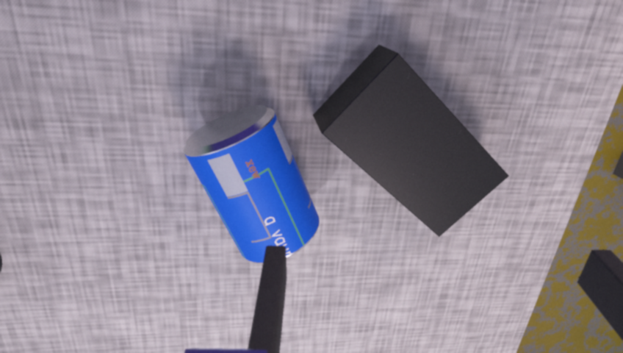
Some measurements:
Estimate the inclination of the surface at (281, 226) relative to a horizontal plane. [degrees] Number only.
16

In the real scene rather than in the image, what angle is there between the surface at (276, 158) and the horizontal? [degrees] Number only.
47

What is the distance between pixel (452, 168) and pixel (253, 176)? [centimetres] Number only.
16.4

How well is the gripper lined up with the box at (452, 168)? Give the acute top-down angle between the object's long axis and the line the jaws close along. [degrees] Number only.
43

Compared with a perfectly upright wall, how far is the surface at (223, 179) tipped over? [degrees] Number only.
71

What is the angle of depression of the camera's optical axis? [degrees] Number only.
64

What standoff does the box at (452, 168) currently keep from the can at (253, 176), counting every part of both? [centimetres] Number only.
2.7

